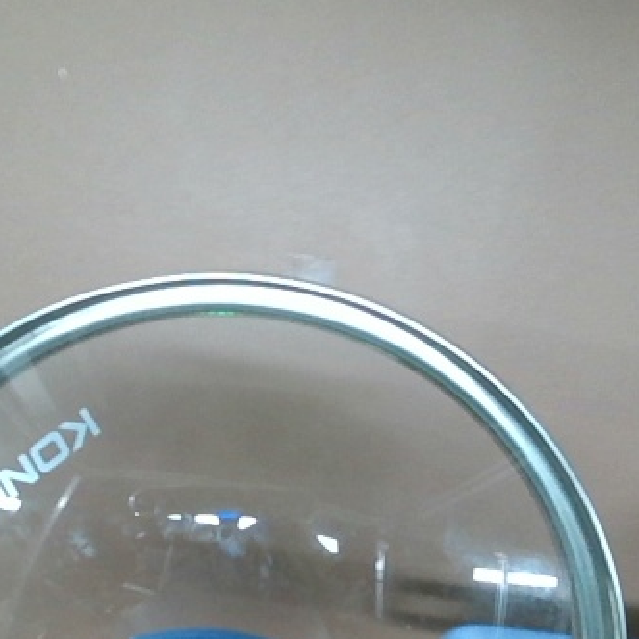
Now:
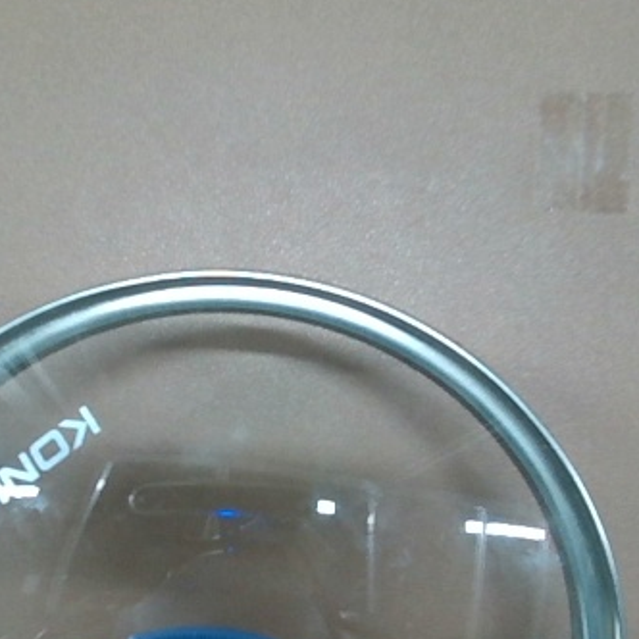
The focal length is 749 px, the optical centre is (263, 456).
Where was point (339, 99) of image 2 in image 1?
[188, 251]
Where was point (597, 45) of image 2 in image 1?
[315, 232]
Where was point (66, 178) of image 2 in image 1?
[55, 280]
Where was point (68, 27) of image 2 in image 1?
[58, 207]
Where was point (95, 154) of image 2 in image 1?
[69, 270]
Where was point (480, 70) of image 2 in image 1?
[257, 241]
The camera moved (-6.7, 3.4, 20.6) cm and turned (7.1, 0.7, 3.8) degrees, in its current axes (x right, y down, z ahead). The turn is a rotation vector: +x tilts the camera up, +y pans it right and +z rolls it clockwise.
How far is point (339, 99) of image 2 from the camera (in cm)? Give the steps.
Match in image 1: (188, 251)
Lens distortion: small
Corrected for the turn = (188, 251) rotated by (-7.1, -0.7, -3.8) degrees = (171, 353)
Parallax in y = 353 − 99 = 254 px
Pixels from centre = 353 − 456 = -103 px
Depth = (focal length × move down − pixels from centre × move ahead) / parallax = (749 × 3.4 − (-103) × 20.6) / 254 = (2546.6 − (-2121.8)) / 254 = 4668.4 / 254 = 18.4 cm
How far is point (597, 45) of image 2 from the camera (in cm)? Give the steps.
Match in image 1: (315, 232)
Lens distortion: small
Corrected for the turn = (315, 232) rotated by (-7.1, -0.7, -3.8) degrees = (293, 328)
Parallax in x = 293 − 597 = -304 px
Pixels from centre = 293 − 263 = 30 px
Depth = (focal length × move right − pixels from centre × move ahead) / parallax = (749 × (-6.7) − 30 × 20.6) / (-304) = (-5018.3 − 618) / (-304) = -5636.3 / (-304) = 18.5 cm
